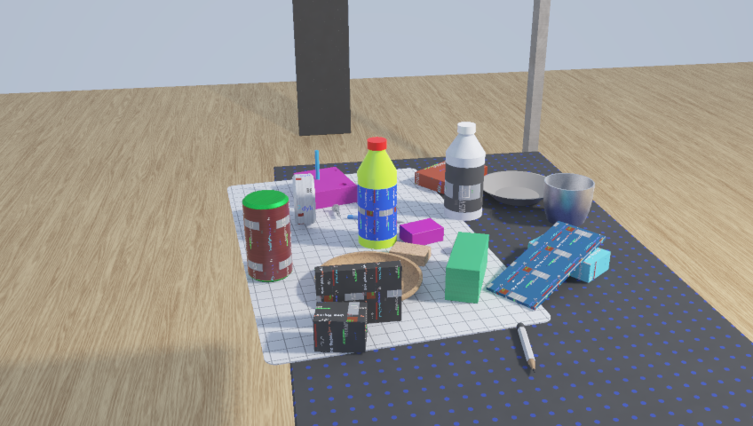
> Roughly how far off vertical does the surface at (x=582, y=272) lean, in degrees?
0°.
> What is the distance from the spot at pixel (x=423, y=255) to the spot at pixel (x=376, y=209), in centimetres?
10.4 centimetres.
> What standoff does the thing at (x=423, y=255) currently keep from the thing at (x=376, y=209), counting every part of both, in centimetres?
1.8 centimetres.
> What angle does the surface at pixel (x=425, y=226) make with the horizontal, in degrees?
2°.
